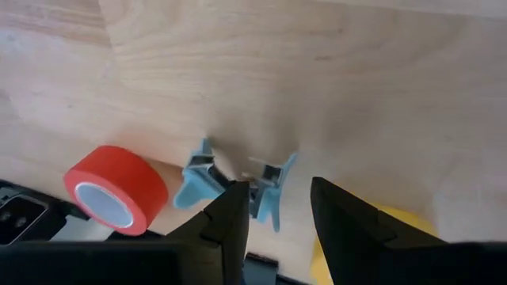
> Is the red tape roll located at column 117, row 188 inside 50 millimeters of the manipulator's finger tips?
Nope.
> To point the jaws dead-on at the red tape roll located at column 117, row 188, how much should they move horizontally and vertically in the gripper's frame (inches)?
3.6 to the left, 0.8 down
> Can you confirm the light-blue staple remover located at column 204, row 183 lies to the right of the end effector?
Nope.
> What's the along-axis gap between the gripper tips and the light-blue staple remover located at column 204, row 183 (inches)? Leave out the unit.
0.3
